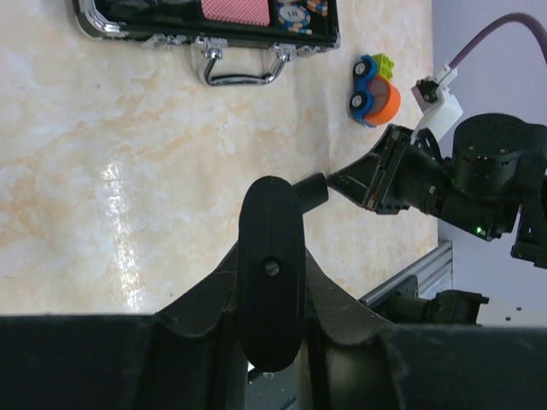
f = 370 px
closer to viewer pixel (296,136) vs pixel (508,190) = pixel (508,190)
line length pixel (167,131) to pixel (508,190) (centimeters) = 30
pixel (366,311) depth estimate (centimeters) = 9
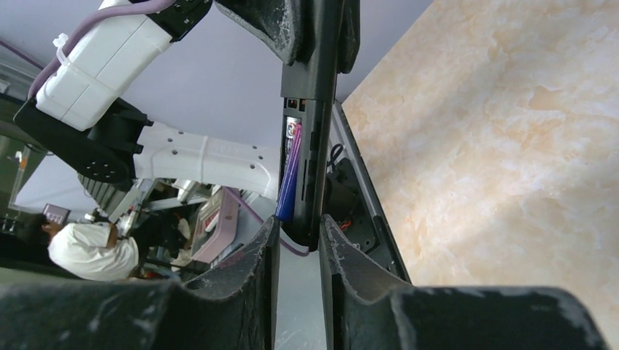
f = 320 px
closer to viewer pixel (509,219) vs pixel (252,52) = pixel (509,219)
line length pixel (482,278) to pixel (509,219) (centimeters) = 7
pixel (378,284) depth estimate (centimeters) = 7
